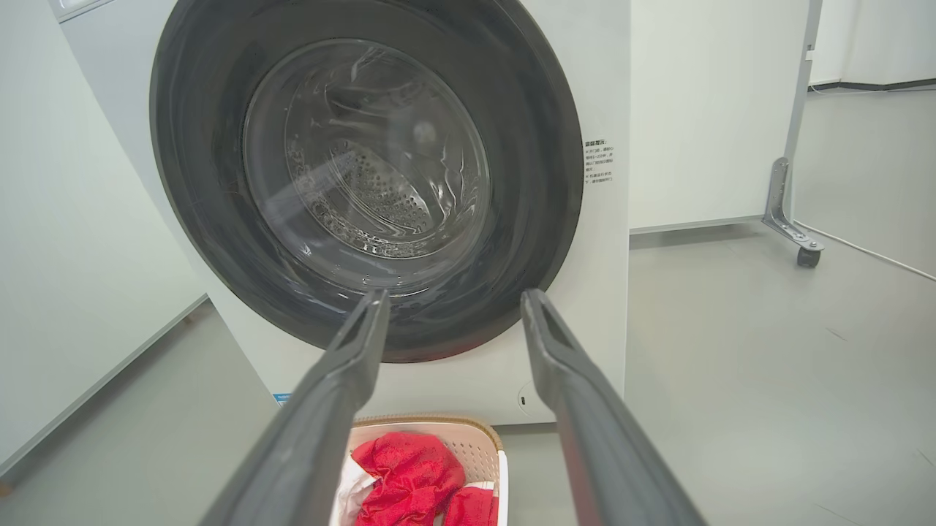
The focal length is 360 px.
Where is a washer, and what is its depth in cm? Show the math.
Location: (375, 141)
Edge pixels: (161, 212), (626, 212)
Apparent size = 626 − 161 = 465 px
True size ≈ 61.2 cm
Distance = focal length × true size / apparent size = 360 × 61.2 / 465 = 47.4 cm
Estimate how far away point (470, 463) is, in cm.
53.2
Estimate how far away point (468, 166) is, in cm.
44.7
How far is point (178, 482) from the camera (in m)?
0.742
